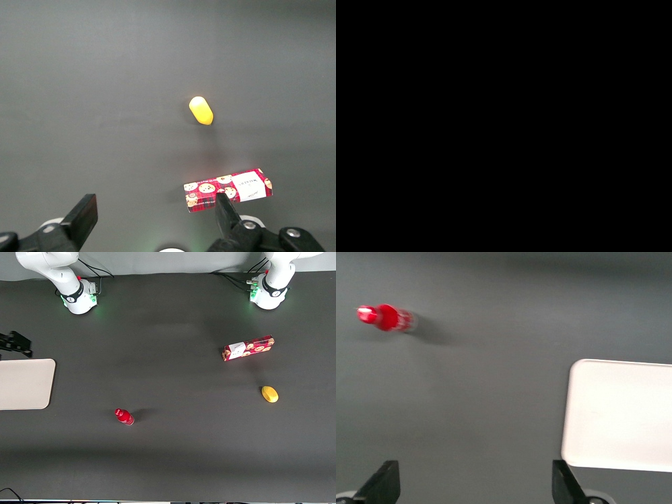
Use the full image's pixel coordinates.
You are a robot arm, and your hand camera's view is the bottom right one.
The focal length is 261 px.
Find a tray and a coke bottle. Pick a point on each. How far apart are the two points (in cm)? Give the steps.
Tray: at (634, 416), depth ≈ 58.2 cm
Coke bottle: at (386, 318), depth ≈ 43.6 cm
Difference across the image ≈ 53.7 cm
Depth difference = 58.2 − 43.6 = 14.6 cm
Straight-line distance = √(difference across the image² + depth difference²) = √(53.7² + 14.6²) = 55.6 cm
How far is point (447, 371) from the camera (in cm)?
56.7
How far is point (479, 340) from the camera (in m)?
0.558
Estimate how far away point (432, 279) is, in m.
0.540
